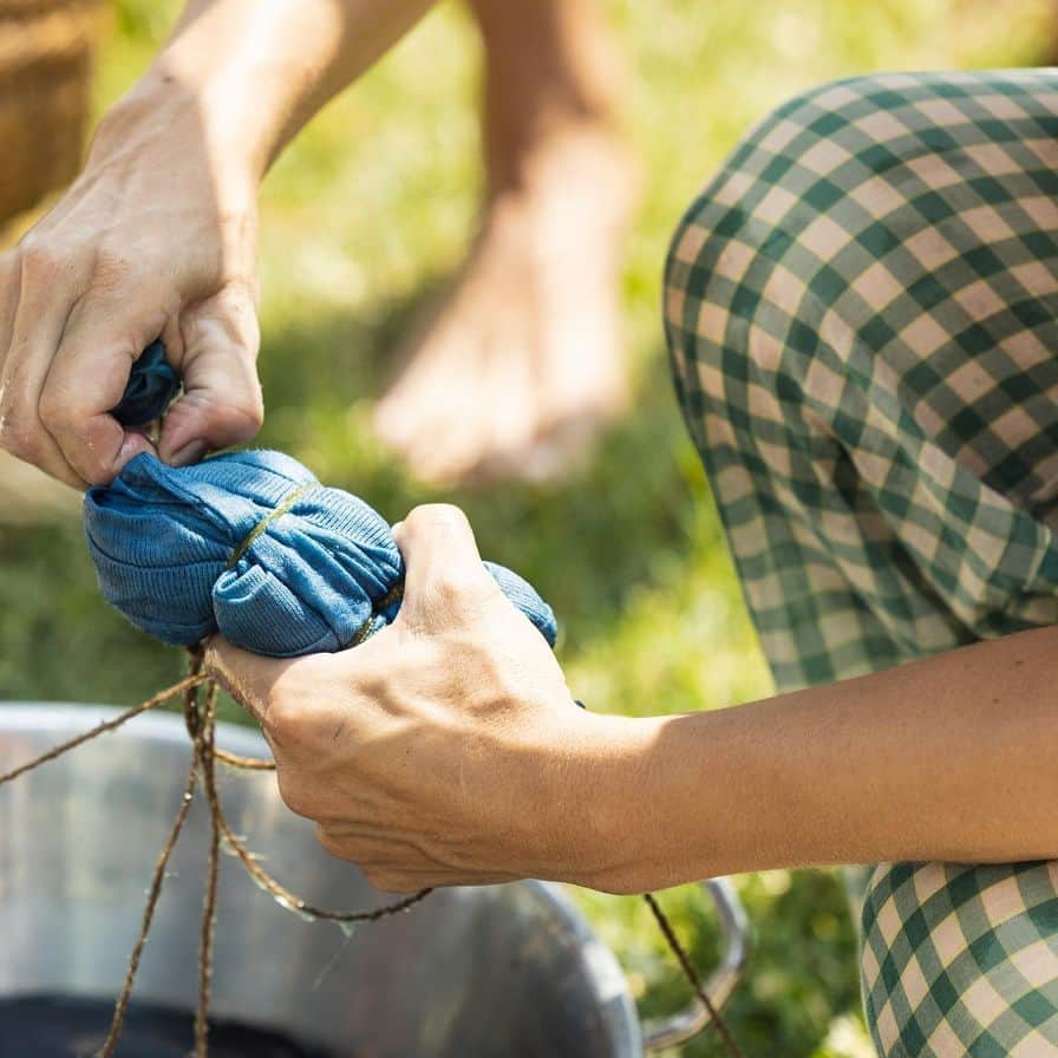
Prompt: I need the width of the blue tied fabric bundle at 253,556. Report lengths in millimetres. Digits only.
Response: 78

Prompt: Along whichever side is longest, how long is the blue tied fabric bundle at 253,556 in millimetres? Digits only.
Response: 190

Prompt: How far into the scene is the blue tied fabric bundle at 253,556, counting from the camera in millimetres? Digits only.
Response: 1165

